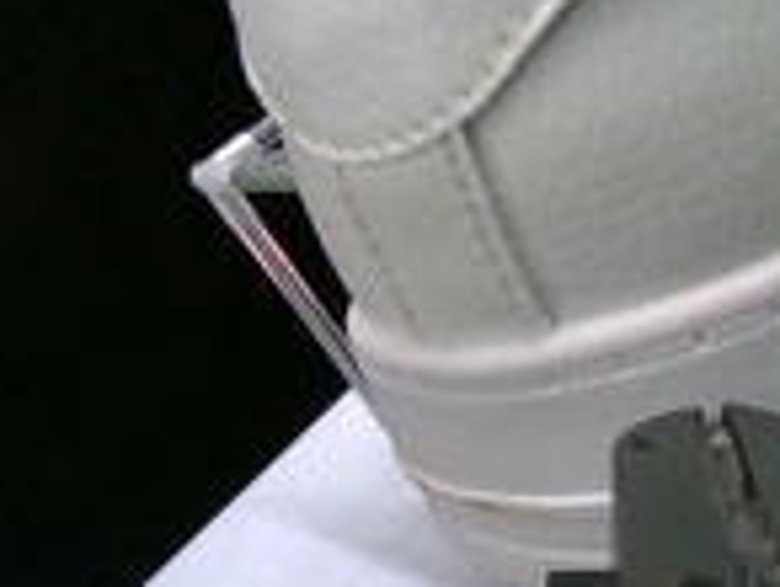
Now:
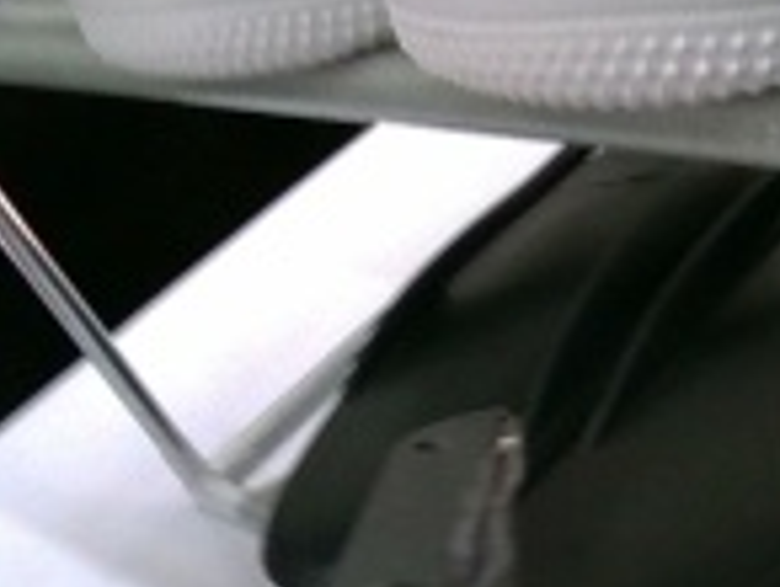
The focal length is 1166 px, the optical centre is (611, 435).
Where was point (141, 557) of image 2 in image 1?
[394, 547]
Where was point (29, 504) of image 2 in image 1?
[303, 513]
